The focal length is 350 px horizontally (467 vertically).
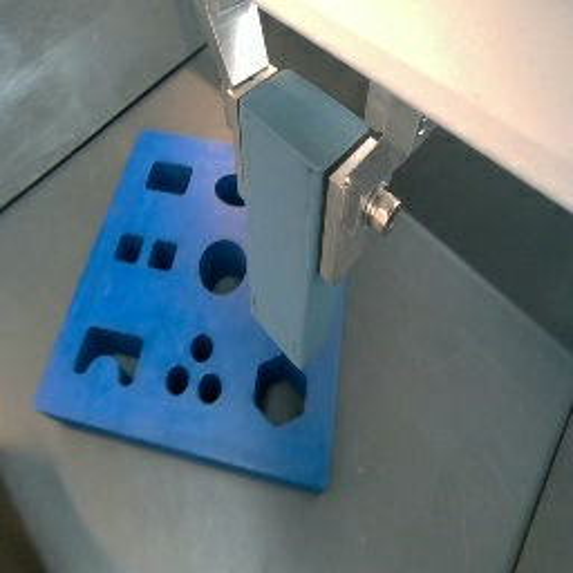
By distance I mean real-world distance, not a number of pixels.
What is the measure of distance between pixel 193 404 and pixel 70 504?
12.9 cm

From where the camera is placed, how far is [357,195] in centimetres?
11.1

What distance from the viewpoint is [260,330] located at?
28.9 centimetres

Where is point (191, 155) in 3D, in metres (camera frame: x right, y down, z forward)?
(-0.091, -0.102, 0.360)

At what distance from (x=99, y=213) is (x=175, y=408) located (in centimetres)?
22.5

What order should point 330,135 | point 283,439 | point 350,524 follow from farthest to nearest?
1. point 350,524
2. point 283,439
3. point 330,135

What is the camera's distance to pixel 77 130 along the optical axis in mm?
426

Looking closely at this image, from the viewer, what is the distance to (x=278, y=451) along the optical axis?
0.834 feet

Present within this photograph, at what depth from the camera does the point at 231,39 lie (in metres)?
0.121

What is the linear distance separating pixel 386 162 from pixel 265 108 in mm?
44

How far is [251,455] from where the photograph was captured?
25.3cm

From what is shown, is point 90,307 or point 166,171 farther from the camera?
point 166,171

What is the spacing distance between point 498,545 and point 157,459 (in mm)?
283

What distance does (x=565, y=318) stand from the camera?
32.3 centimetres

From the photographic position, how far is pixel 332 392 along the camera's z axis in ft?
0.886

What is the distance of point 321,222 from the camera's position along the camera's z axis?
0.410 feet

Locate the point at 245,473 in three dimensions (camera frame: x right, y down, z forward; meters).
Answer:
(-0.027, 0.110, 0.273)

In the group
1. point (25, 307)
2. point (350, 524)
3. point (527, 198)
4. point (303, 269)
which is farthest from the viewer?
point (25, 307)

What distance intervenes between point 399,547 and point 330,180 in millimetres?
256

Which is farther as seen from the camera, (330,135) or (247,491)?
(247,491)

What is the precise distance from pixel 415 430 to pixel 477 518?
2.64 inches

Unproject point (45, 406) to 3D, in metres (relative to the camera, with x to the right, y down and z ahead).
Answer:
(-0.180, 0.069, 0.267)
